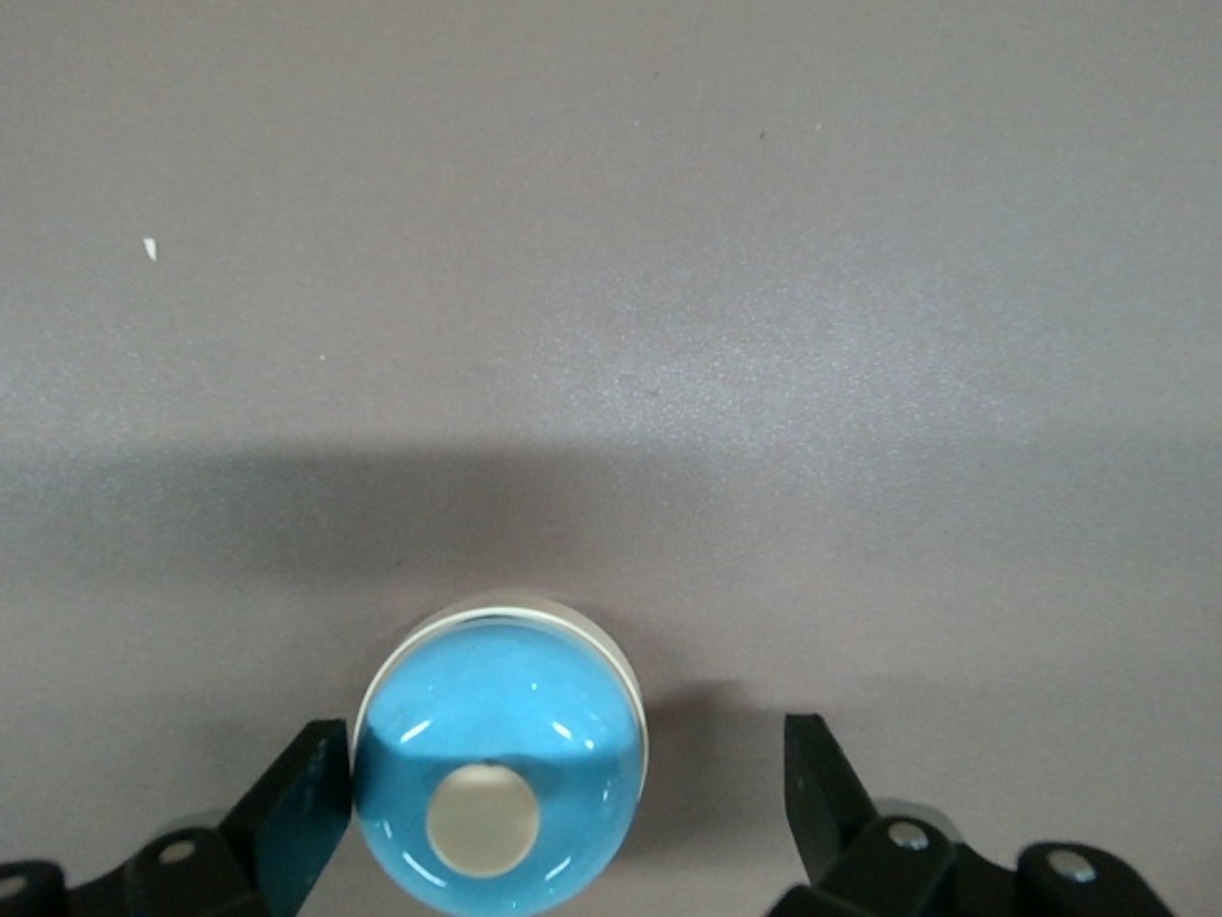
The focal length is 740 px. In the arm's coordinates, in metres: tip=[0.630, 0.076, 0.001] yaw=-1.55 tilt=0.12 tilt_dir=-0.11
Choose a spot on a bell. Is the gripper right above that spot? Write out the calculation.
Bell: at (501, 772)
Going straight down, the gripper lands at: (566, 730)
Error right in the image ≈ -0.010 m
Error up in the image ≈ 0.004 m
Image right, in the arm's axes = (cos(yaw), sin(yaw)) = (cos(-1.55), sin(-1.55)) = (0.021, -1.000)
Image up, in the arm's axes = (-sin(yaw), cos(yaw)) = (1.000, 0.021)
Move = error right × image right + error up × image up = -0.010 × (0.021, -1.000) + 0.004 × (1.000, 0.021) = (0.004, 0.010) m
Goal = tip + move = (0.630, 0.076) + (0.004, 0.010) = (0.634, 0.086) m
Distance to move = √(0.004² + 0.010²) = 0.011 m
Lined up (within 0.02 m)? 0.011 < 0.02, so yes
